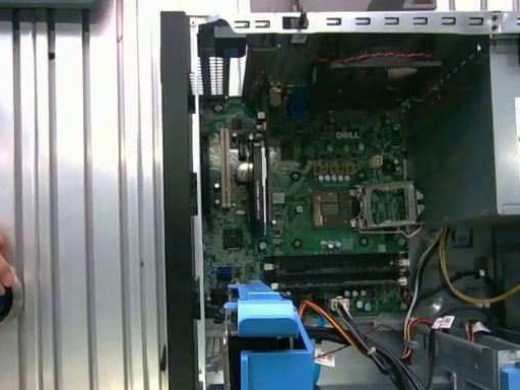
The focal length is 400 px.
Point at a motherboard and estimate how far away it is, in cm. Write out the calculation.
Position in the image: (309, 197)
Endpoints: (306, 297), (309, 115)
Apparent span = √((309 - 306)² + (297 - 115)²) = 182 px
Real span ≈ 20.4 cm
Distance from the camera = focal length · real span / apparent span = 400 · 20.4 / 182 = 44.8 cm
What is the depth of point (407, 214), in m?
0.44
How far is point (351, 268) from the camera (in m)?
0.44
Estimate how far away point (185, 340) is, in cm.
28.6
